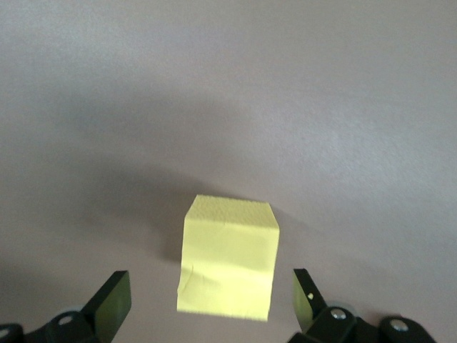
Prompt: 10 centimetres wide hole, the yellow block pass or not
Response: Yes.

